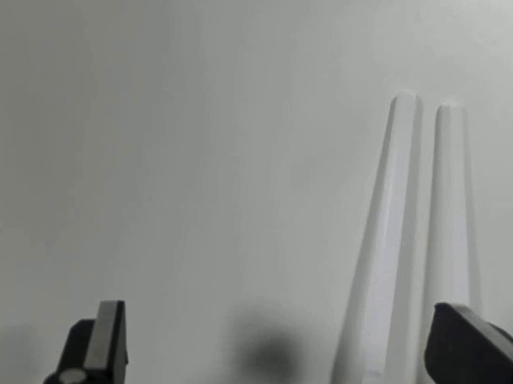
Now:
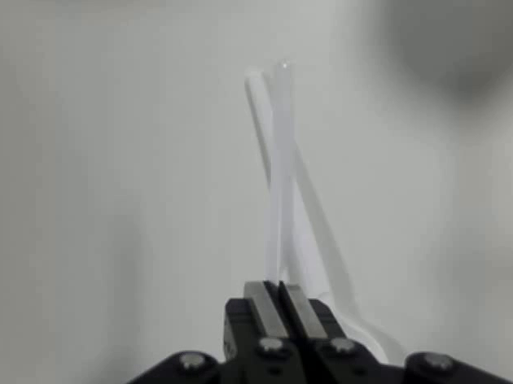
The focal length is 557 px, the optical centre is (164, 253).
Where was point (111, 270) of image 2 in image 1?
[212, 290]
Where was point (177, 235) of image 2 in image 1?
[302, 269]
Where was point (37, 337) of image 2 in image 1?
hidden
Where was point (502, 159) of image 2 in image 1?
out of view
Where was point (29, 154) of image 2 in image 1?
[158, 124]
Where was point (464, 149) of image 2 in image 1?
out of view
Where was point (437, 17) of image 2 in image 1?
out of view
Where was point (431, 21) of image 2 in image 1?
out of view
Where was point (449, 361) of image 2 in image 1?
on the gripper
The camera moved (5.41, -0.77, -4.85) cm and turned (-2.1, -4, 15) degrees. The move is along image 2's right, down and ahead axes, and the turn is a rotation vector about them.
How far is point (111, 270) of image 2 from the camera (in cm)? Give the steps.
Same point in image 1: (212, 290)
Lens distortion: small
With the camera's turn undone = (212, 290) rotated by (2.1, 4, -15) degrees = (256, 251)
Disparity in x = 256 - 111 = 145 px
Pixels from centre = 256 - 164 = 92 px
Depth = (focal length * move right - pixels from centre * move ahead) / disparity = (557 * 5.41 - 92 * (-4.85)) / 145 = (3013.37 - (-446.2)) / 145 = 3459.57 / 145 = 23.9 cm
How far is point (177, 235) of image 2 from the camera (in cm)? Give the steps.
Same point in image 1: (302, 269)
Lens distortion: small
With the camera's turn undone = (302, 269) rotated by (2.1, 4, -15) degrees = (341, 207)
Disparity in x = 341 - 177 = 164 px
Pixels from centre = 341 - 164 = 177 px
Depth = (focal length * move right - pixels from centre * move ahead) / disparity = (557 * 5.41 - 177 * (-4.85)) / 164 = (3013.37 - (-858.45)) / 164 = 3871.82 / 164 = 23.6 cm
